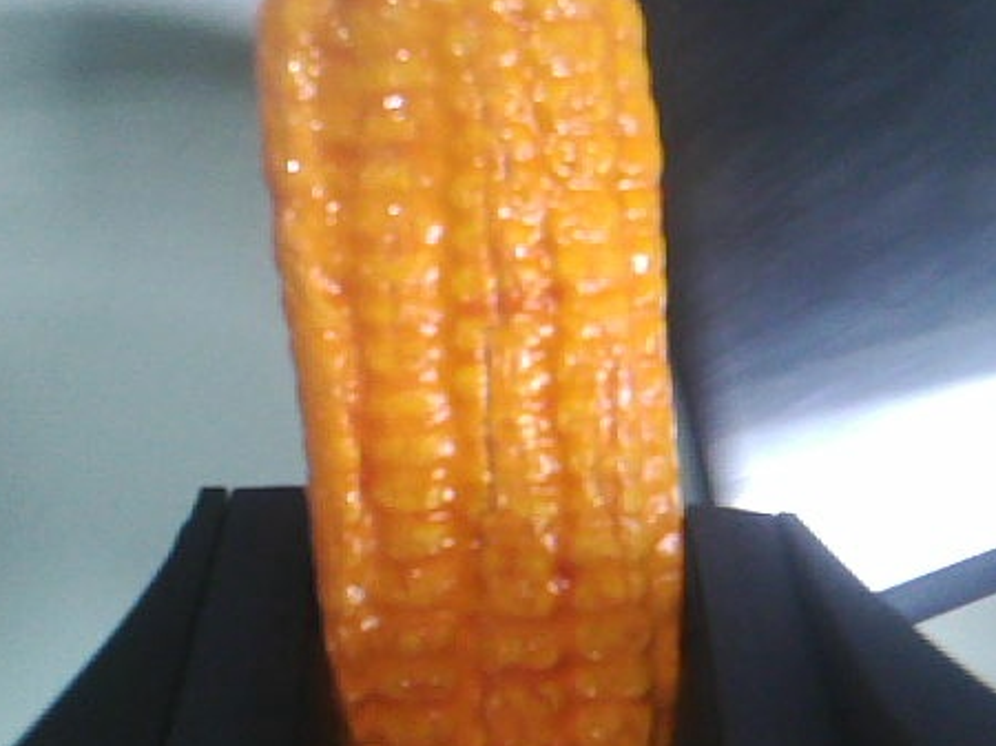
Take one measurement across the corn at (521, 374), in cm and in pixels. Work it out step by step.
Real size ~ 3.3 cm
Endpoints: (299, 391), (670, 363)
Size in the image = sqrt((670 - 299)**2 + (391 - 363)**2) = 372 px
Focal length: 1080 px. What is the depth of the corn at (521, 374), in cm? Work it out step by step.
Depth = focal length * real size / size in the image = 1080 * 3.3 / 372 = 9.6 cm
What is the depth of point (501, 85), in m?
0.094
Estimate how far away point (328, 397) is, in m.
0.092
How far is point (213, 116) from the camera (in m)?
0.187
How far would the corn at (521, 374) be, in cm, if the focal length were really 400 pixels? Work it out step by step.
Depth = focal length * real size / size in the image = 400 * 3.3 / 372 = 3.5 cm
